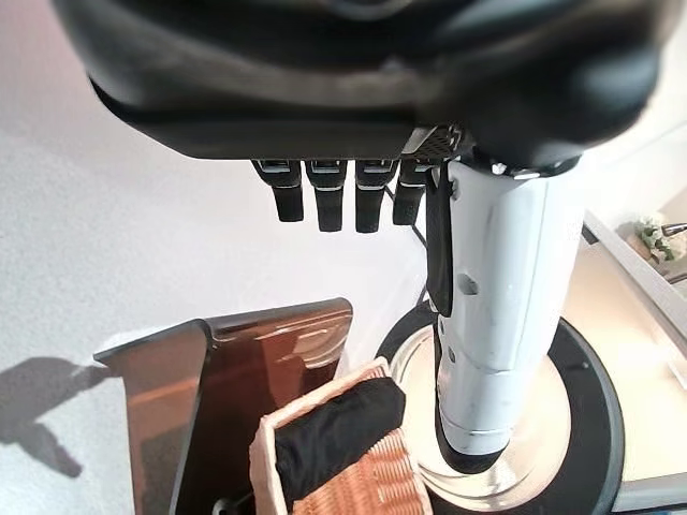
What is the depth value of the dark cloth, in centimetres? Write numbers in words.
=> Thirty-four centimetres.
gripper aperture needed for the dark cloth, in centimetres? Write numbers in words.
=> Seven centimetres.
